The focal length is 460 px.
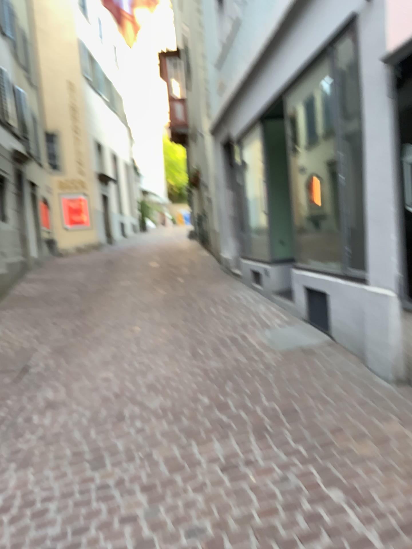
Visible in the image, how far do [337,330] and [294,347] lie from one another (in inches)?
15.7

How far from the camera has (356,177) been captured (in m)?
3.38

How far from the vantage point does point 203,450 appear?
2.59 metres

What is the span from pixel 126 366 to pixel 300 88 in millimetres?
3097

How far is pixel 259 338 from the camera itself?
448 cm

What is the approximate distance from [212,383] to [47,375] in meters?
1.72

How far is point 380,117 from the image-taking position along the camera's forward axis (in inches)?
115

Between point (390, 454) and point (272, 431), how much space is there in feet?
2.18

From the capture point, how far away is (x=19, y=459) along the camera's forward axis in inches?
114

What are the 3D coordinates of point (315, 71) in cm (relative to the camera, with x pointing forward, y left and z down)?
(401, -96, -172)

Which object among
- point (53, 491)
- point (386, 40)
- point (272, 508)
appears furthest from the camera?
point (386, 40)

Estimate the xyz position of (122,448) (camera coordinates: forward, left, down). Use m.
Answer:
(2.77, 0.50, 1.08)

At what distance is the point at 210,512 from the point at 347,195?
2502mm

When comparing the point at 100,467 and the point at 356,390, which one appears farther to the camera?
the point at 356,390

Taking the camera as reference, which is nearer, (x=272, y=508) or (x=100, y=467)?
(x=272, y=508)

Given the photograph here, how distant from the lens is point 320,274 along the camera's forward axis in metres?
4.36

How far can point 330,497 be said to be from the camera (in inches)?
79.9

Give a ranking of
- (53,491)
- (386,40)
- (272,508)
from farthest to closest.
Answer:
1. (386,40)
2. (53,491)
3. (272,508)

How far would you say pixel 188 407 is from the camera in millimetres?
3172

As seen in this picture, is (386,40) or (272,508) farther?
(386,40)

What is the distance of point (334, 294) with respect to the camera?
3975 mm

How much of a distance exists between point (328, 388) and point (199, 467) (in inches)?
44.3

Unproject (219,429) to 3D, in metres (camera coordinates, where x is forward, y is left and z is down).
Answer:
(2.81, -0.08, 0.98)
